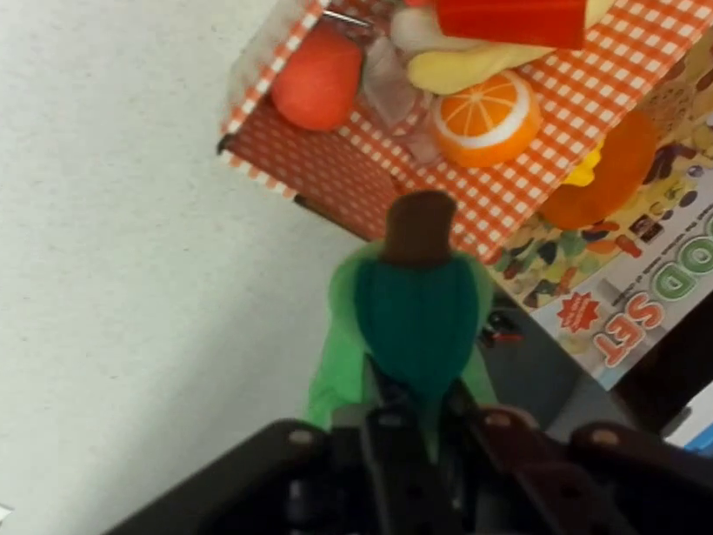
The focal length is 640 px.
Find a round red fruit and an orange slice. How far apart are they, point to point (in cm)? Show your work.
Round red fruit: at (316, 78), depth ≈ 32.7 cm
Orange slice: at (488, 119), depth ≈ 34.9 cm
Offset across the image ≈ 9.6 cm
Depth offset = 34.9 - 32.7 = 2.2 cm
Straight-line distance = sqrt(offset across the image^2 + depth offset^2) = sqrt(9.6^2 + 2.2^2) = 9.8 cm
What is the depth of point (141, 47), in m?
0.34
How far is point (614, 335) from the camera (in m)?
0.39
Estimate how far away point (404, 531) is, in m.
0.09
